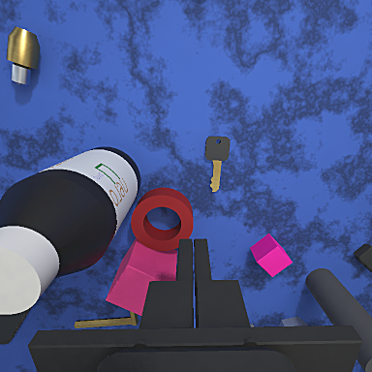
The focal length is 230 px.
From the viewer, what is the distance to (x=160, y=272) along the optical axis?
0.184 metres

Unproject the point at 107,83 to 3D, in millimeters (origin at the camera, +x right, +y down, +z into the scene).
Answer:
(-60, -78, 179)

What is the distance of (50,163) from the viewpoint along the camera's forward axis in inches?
7.81

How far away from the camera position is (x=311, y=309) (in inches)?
9.88

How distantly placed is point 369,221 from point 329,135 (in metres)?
0.097

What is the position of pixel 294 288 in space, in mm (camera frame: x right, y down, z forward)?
(114, 108, 241)

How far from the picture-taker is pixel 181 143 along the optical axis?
0.193 meters

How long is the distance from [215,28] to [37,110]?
15.0 centimetres

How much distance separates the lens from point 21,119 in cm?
18.7

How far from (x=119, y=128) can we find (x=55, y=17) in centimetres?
8.5

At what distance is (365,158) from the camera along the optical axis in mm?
198

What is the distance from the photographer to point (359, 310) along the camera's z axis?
7.25 inches

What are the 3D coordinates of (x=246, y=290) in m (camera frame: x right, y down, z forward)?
(0.064, 0.109, 0.242)

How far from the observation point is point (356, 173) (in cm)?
20.2

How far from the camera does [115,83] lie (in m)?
0.179

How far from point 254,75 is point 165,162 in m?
0.098

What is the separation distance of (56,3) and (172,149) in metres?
0.128
